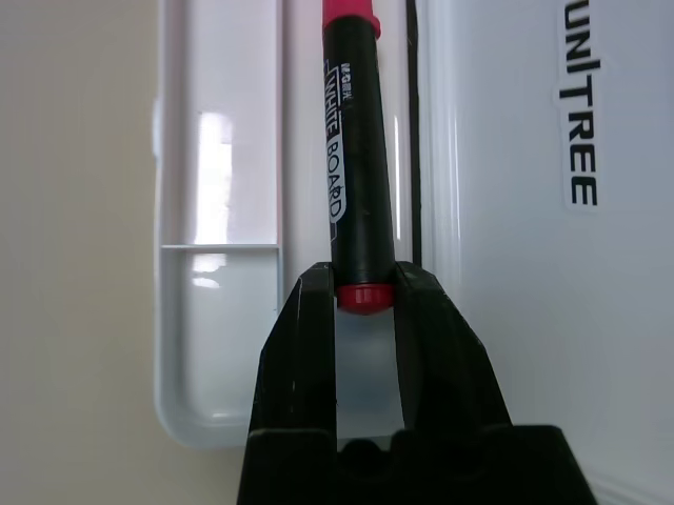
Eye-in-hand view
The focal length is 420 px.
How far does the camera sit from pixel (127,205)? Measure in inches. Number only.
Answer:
5.5
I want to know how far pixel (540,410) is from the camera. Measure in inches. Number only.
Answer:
4.2
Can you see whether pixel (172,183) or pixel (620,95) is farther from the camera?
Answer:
pixel (172,183)
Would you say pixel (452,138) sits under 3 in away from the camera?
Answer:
No.
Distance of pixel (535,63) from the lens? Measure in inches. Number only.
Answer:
4.4
